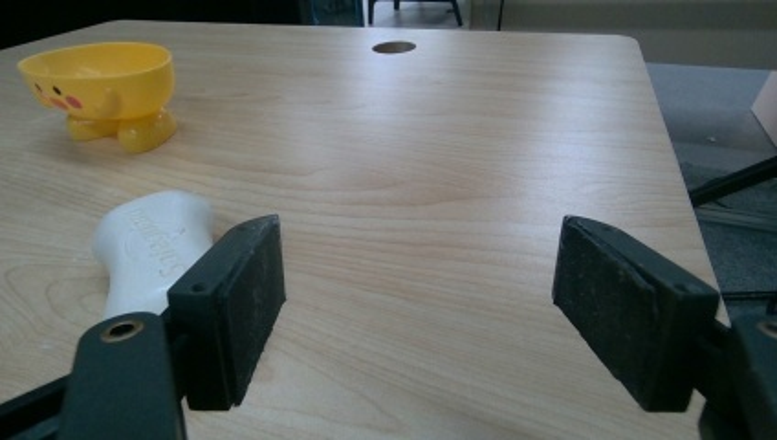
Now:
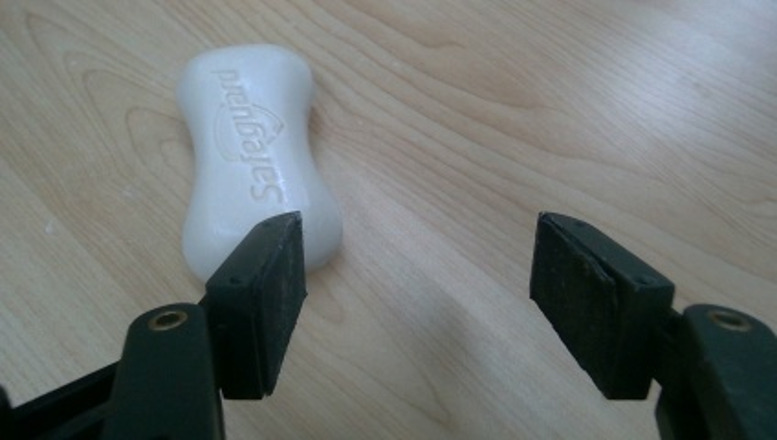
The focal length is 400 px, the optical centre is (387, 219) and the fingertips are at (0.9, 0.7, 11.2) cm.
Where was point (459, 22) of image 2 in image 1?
[324, 156]
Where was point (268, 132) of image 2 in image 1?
[171, 235]
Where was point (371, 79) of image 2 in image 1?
[263, 205]
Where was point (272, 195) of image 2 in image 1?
[178, 270]
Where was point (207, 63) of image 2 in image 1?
[118, 210]
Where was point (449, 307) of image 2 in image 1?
[397, 341]
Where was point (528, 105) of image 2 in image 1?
[391, 184]
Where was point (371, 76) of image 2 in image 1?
[262, 203]
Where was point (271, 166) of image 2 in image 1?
[175, 253]
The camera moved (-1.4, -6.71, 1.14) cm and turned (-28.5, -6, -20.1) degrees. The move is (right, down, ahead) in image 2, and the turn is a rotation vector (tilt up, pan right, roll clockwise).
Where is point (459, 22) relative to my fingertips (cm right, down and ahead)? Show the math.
Match in image 1: (324, 156)
Lens distortion: small
Corrected for the turn = (324, 156) rotated by (28.5, 6, 20.1) degrees = (429, -98)
Shift in y = -98 - 22 = -120 px
Pixels from centre = -98 - 219 = -317 px
Depth = (focal length · move down - pixels from centre · move ahead) / shift = (400 · (-6.71) - (-317) · 1.14) / (-120) = (-2684 - (-361.38)) / (-120) = -2322.62 / (-120) = 19.4 cm
Right of the camera = (x - centre x) · depth / focal length = (459 - 387) · 19.4 / 400 = 3.5 cm
Down from the camera = (y - centre y) · depth / focal length = (22 - 219) · 19.4 / 400 = -9.6 cm
Offset = (right, down, depth) - fingertips = (3.5, -9.6, 19.4) - (0.9, 0.7, 11.2) = (2.6, -10.3, 8.2) cm
Between the fingers? no
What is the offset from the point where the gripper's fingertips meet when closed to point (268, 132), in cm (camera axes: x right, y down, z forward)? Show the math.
Match in image 1: (171, 235)
Lens distortion: small
Corrected for the turn = (171, 235) rotated by (28.5, 6, 20.1) degrees = (239, -50)
Shift in y = -50 - 132 = -182 px
Pixels from centre = -50 - 219 = -269 px
Depth = (focal length · move down - pixels from centre · move ahead) / shift = (400 · (-6.71) - (-269) · 1.14) / (-182) = (-2684 - (-306.66)) / (-182) = -2377.34 / (-182) = 13.1 cm
Right of the camera = (x - centre x) · depth / focal length = (268 - 387) · 13.1 / 400 = -3.9 cm
Down from the camera = (y - centre y) · depth / focal length = (132 - 219) · 13.1 / 400 = -2.8 cm
Offset = (right, down, depth) - fingertips = (-3.9, -2.8, 13.1) - (0.9, 0.7, 11.2) = (-4.8, -3.5, 1.9) cm
Between the fingers? no
